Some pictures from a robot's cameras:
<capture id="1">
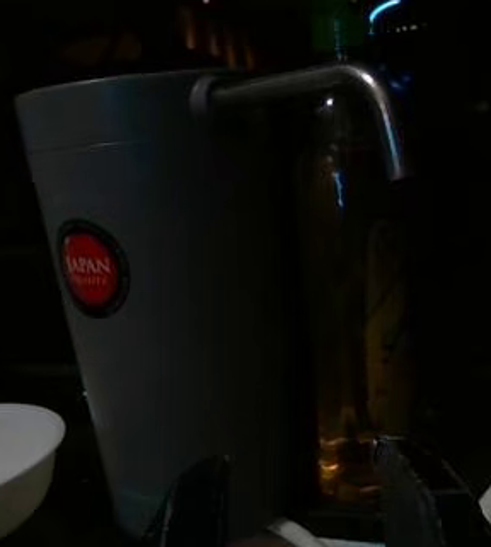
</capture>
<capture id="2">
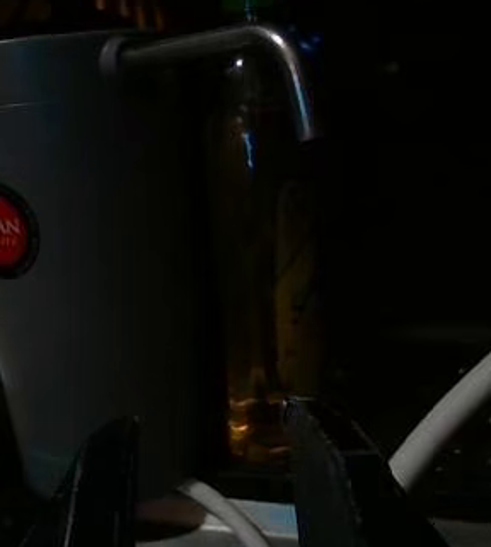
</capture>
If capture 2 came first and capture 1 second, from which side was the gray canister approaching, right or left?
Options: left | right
left
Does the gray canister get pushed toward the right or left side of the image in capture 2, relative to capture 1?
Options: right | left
left
